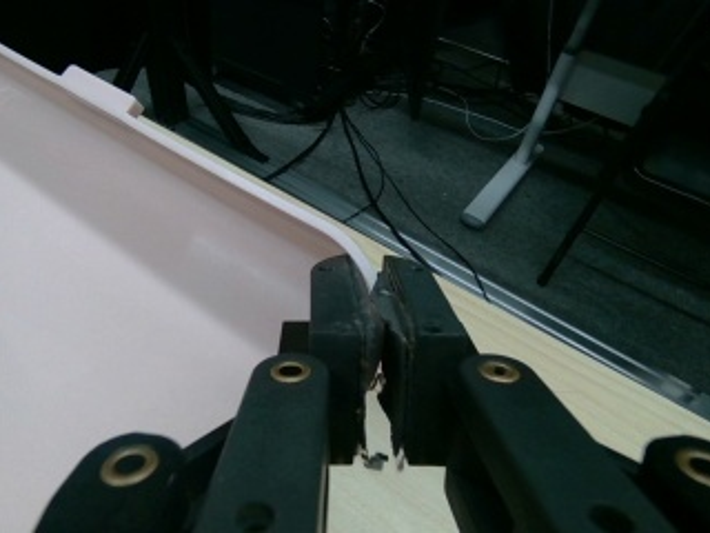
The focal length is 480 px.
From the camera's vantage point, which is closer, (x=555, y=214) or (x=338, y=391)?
(x=338, y=391)

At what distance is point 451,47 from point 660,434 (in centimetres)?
194.8

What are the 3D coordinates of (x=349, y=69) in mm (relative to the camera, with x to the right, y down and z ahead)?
(-22, -688, 1687)

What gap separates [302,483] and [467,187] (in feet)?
4.988

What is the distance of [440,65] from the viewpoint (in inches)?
77.67

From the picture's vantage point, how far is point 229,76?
1.579 m

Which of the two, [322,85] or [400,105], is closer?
[322,85]

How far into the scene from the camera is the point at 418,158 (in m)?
1.578

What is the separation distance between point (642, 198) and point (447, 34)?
0.972m

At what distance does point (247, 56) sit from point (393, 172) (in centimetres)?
59.0

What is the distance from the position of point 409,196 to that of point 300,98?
0.512 meters

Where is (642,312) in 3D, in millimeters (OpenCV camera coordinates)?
(718, 114, 1254)

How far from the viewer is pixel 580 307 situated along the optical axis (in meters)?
1.240

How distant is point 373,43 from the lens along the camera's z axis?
6.005ft

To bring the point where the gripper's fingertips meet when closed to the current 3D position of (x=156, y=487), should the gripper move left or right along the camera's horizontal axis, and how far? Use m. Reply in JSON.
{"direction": "left", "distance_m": 0.023}

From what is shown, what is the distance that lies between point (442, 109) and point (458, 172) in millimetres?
366

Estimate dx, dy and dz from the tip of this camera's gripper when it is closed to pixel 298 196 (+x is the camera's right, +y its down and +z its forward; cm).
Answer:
(-16.6, -20.8, 126.9)

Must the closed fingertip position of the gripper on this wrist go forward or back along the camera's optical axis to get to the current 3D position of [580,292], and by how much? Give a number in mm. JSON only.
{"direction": "forward", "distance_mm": 1161}

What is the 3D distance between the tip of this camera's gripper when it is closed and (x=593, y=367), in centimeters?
29.0

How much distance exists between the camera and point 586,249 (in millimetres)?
1382

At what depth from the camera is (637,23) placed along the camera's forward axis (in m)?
1.258

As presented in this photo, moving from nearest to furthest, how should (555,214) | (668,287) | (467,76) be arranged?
(668,287), (555,214), (467,76)

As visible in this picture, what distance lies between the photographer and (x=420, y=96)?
1.465 m

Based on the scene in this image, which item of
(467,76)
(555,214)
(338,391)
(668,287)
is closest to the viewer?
(338,391)

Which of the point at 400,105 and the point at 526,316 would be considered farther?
the point at 400,105

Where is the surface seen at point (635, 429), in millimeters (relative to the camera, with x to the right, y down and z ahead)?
(177, 103, 316)

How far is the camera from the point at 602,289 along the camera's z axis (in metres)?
1.287
